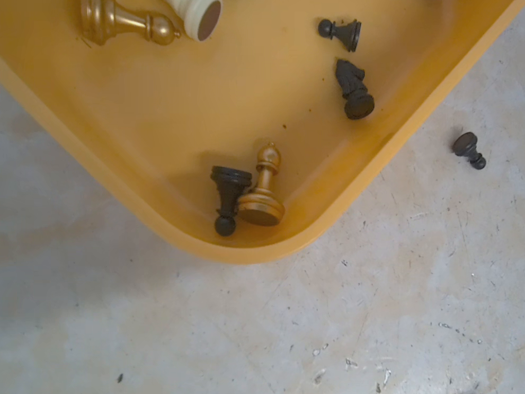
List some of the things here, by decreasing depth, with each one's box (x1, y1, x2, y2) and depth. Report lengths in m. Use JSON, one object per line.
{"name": "black chess piece", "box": [452, 132, 486, 170], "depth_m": 0.223}
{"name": "black chess piece", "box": [318, 19, 361, 52], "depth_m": 0.205}
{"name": "black chess piece", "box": [335, 59, 375, 119], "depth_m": 0.201}
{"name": "black chess piece", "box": [211, 166, 252, 237], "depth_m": 0.178}
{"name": "gold chess piece", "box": [238, 142, 285, 226], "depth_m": 0.176}

